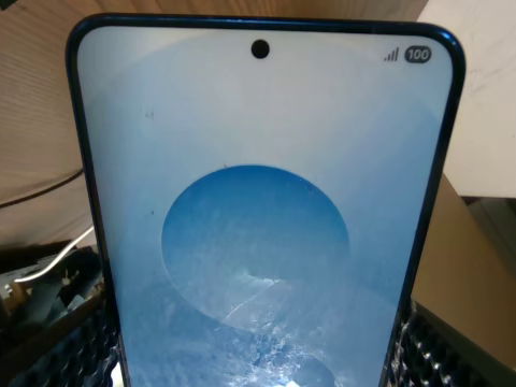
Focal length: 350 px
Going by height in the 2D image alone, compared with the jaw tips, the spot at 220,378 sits lower.
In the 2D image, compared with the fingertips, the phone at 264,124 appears higher.
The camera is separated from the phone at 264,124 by 7 centimetres.
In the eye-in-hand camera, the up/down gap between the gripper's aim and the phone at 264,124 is 5 centimetres up.
